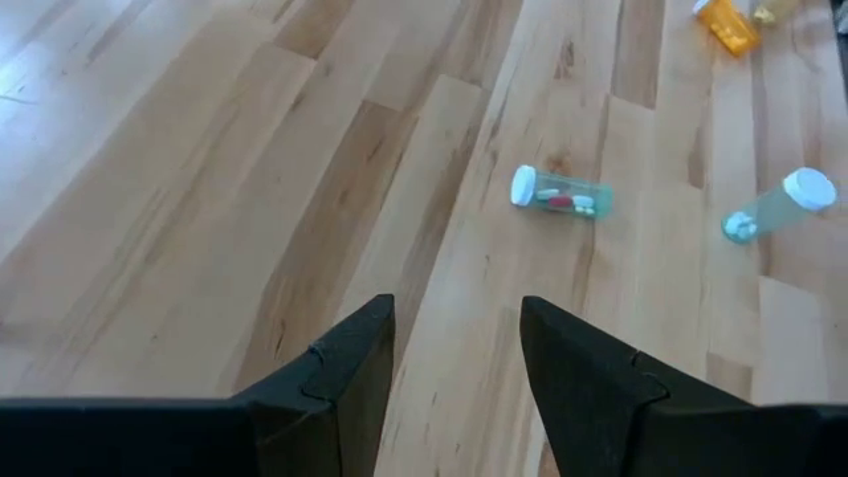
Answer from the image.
<question>If you cut the picture in two and binned the half without the white cap at (x=808, y=186), which half, right or left, did you bin?</question>
<answer>left</answer>
<question>Which way should the gripper move sideways to bump into the yellow bottle at (x=737, y=37), right or left, from the camera's view?</question>
<answer>right</answer>
<question>A curtain is raised over the photo from its bottom edge. Which of the yellow bottle at (x=737, y=37) or the white cap at (x=808, y=186) gets covered first?</question>
<answer>the white cap</answer>
<question>Plotting raw top-origin pixel (x, y) centers on a standard y-up chart, which point sits nearer the chart's bottom, the yellow bottle at (x=737, y=37) or the white cap at (x=808, y=186)?</question>
<answer>the yellow bottle</answer>
<question>With two side-by-side cameras at this spot, which would have the bigger pixel offset between views: the white cap at (x=808, y=186) or the yellow bottle at (x=737, y=37)?</question>
<answer>the white cap</answer>
<question>Which way, left or right, should a helper shove the white cap at (x=808, y=186), as seen by the camera, so the gap between it and the gripper grows?</question>
<answer>right</answer>
